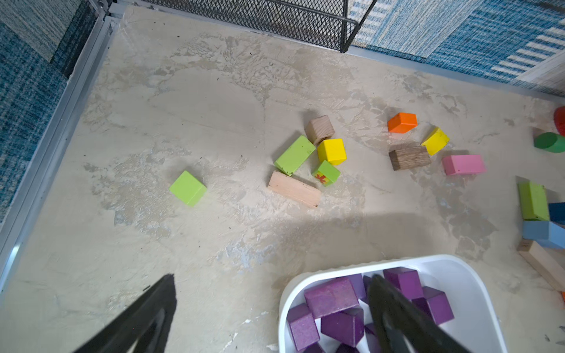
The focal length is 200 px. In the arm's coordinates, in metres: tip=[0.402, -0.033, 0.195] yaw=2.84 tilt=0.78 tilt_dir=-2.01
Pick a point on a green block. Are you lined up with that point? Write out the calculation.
Green block: at (301, 148)
Spot straight below the gripper: (254, 254)
Gap right in the image ≈ 0.063 m
Gap up in the image ≈ 0.137 m
Image right, in the arm's axes = (cos(yaw), sin(yaw)) = (cos(2.84), sin(2.84)) = (-0.955, 0.297)
Image up, in the arm's axes = (-sin(yaw), cos(yaw)) = (-0.297, -0.955)
Move = gap right × image right + gap up × image up = 0.063 × (-0.955, 0.297) + 0.137 × (-0.297, -0.955) = (-0.101, -0.112) m
New position = tip + move = (0.402, -0.033) + (-0.101, -0.112) = (0.301, -0.145) m
Distance to move = √((-0.101)² + (-0.112)²) = 0.151 m
Lined up (within 0.02 m)? 0.151 ≥ 0.02, so no
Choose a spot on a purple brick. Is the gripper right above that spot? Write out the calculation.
Purple brick: at (305, 335)
Spot straight below the gripper: (254, 254)
Gap right in the image ≈ 0.057 m
Gap up in the image ≈ -0.079 m
Image right, in the arm's axes = (cos(yaw), sin(yaw)) = (cos(2.84), sin(2.84)) = (-0.955, 0.297)
Image up, in the arm's axes = (-sin(yaw), cos(yaw)) = (-0.297, -0.955)
Move = gap right × image right + gap up × image up = 0.057 × (-0.955, 0.297) + (-0.079) × (-0.297, -0.955) = (-0.031, 0.092) m
New position = tip + move = (0.402, -0.033) + (-0.031, 0.092) = (0.371, 0.059) m
Distance to move = √((-0.031)² + 0.092²) = 0.097 m
Lined up (within 0.02 m)? 0.097 ≥ 0.02, so no
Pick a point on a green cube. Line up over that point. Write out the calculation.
Green cube: at (326, 173)
Spot straight below the gripper: (254, 254)
Gap right in the image ≈ 0.095 m
Gap up in the image ≈ 0.100 m
Image right, in the arm's axes = (cos(yaw), sin(yaw)) = (cos(2.84), sin(2.84)) = (-0.955, 0.297)
Image up, in the arm's axes = (-sin(yaw), cos(yaw)) = (-0.297, -0.955)
Move = gap right × image right + gap up × image up = 0.095 × (-0.955, 0.297) + 0.100 × (-0.297, -0.955) = (-0.120, -0.067) m
New position = tip + move = (0.402, -0.033) + (-0.120, -0.067) = (0.282, -0.100) m
Distance to move = √((-0.120)² + (-0.067)²) = 0.137 m
Lined up already (within 0.02 m)? 0.137 ≥ 0.02, so no
